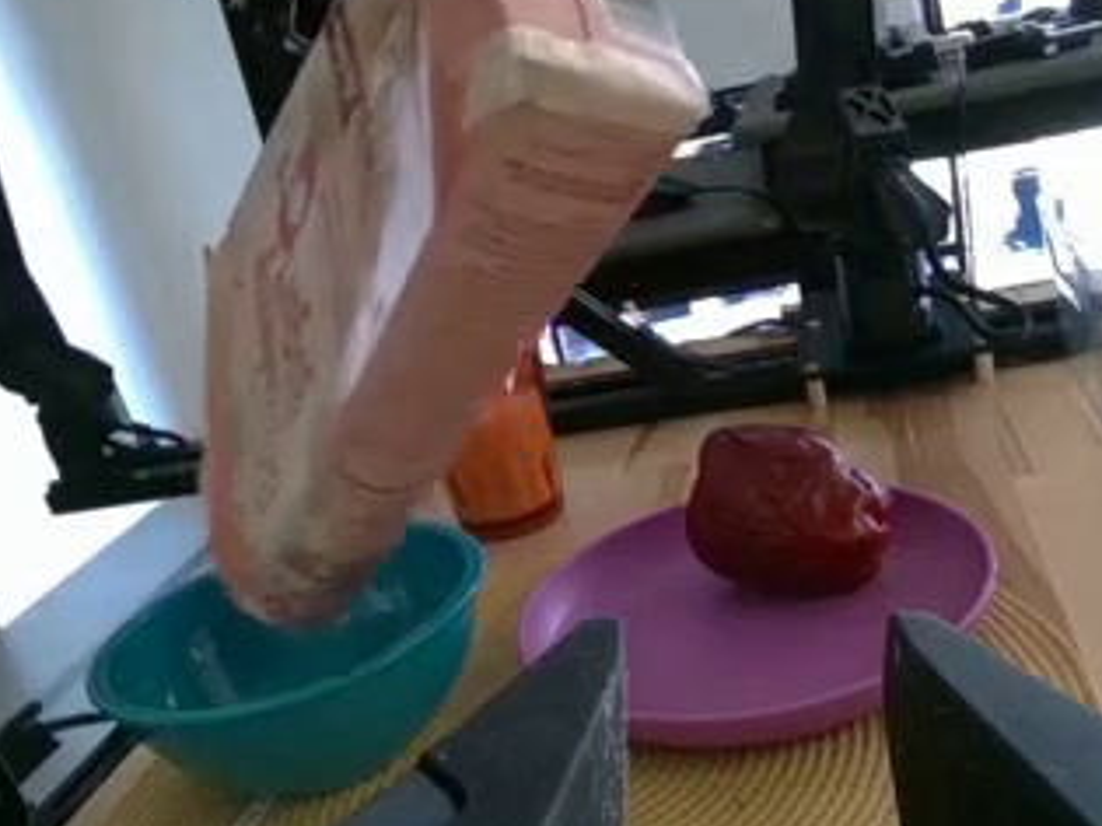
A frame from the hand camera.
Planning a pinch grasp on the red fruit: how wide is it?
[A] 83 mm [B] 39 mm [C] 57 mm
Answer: [A]
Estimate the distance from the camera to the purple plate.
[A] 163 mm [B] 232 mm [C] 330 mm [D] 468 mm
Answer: [D]
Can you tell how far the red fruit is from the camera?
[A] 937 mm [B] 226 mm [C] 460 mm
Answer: [C]
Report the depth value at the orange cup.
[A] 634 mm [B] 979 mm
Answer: [A]
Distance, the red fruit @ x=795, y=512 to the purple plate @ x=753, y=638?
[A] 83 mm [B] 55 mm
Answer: [B]
